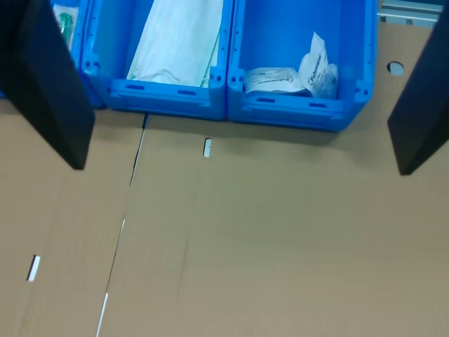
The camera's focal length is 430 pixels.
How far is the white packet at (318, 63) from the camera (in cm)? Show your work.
Real span ≈ 7.4 cm
Opposite edges: (318, 36), (318, 97)
Apparent span = 97 − 36 = 61 px
Distance = focal length × real span ÷ apparent span = 430 × 7.4 ÷ 61 = 52.2 cm
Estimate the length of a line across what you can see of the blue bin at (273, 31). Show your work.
Real span ≈ 15.0 cm
Opposite edges: (229, 65), (374, 65)
Apparent span = 374 − 229 = 145 px
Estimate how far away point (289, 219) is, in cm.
49.4
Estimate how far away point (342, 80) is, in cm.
53.6
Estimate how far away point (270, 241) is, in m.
0.480
